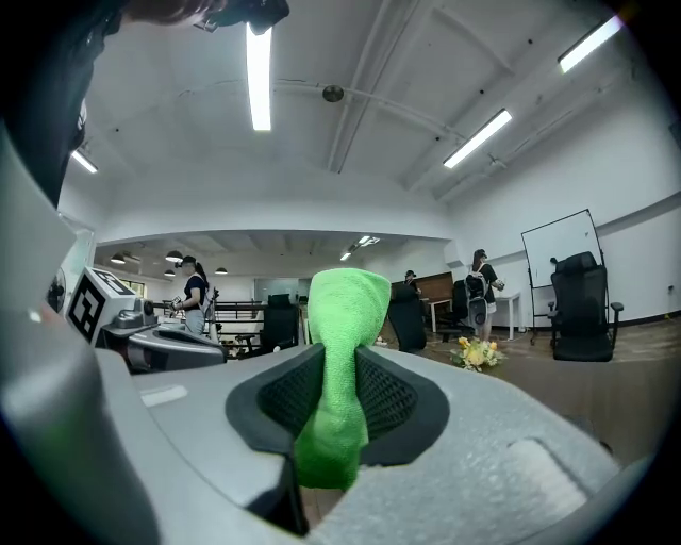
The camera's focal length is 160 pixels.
- From the camera's point of view, is the surface at (203,198) more than 470 centimetres away?
- no
- Can you tell how far the bright green cloth at (339,363) is from the camera (cm)? Answer in a sentence.
- The bright green cloth at (339,363) sits about 10 centimetres away.
- Not the pixel distance, the real one: how far is the bright green cloth at (339,363) from the surface at (399,220) (cm)? Answer in a sentence.
- The distance is about 316 centimetres.
- Tell me the distance between the surface at (222,150) and the surface at (234,212). (Unit: cm) Tell me briefly.
- Around 119 centimetres, point to point.
- Depth reading at the surface at (389,215) (cm)? Tell me briefly.
- Close to 287 centimetres.
- Which is closer to where the photo was taken from, the surface at (399,220) or the surface at (234,212)? Answer in a sentence.
- Pretty sure it's the surface at (234,212).
